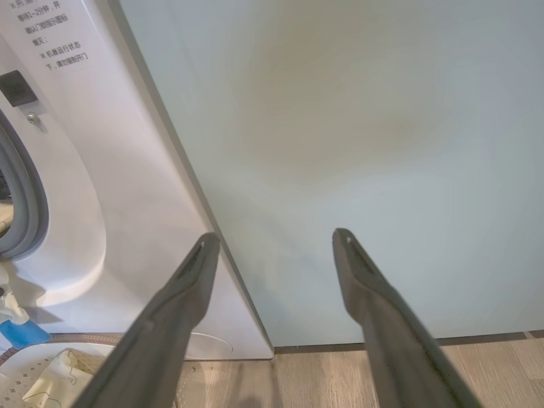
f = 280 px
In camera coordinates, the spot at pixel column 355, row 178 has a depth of 21.1 cm.
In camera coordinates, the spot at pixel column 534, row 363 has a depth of 40.4 cm.
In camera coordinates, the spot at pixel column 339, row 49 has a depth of 15.4 cm.
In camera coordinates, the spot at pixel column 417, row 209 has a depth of 22.9 cm.
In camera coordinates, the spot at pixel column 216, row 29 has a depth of 15.0 cm.
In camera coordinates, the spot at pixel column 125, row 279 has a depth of 31.7 cm.
